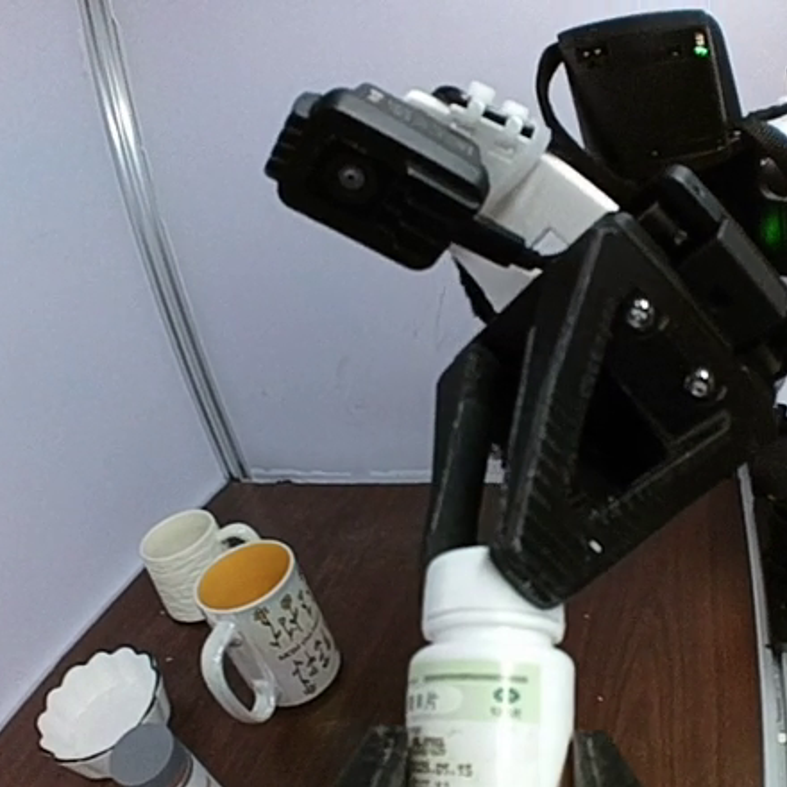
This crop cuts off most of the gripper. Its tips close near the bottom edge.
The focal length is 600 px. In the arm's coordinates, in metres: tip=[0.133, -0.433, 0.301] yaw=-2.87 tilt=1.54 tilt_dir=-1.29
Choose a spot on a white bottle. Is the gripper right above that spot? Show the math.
White bottle: pixel (490, 705)
Where the gripper would land: (488, 759)
Gap right in the picture: about 0.004 m
Gap up in the picture: about -0.002 m
Picture right, in the arm's axes = (cos(yaw), sin(yaw)) = (cos(-2.87), sin(-2.87)) = (-0.963, -0.268)
Picture up, in the arm's axes = (-sin(yaw), cos(yaw)) = (0.268, -0.963)
Move = gap right * picture right + gap up * picture up = 0.004 * (-0.963, -0.268) + (-0.002) * (0.268, -0.963) = (-0.004, 0.001) m
New position = tip + move = (0.133, -0.433) + (-0.004, 0.001) = (0.129, -0.432) m
Distance to move = sqrt((-0.004)^2 + 0.001^2) = 0.004 m
Lined up (within 0.02 m)? 0.004 < 0.02, so yes
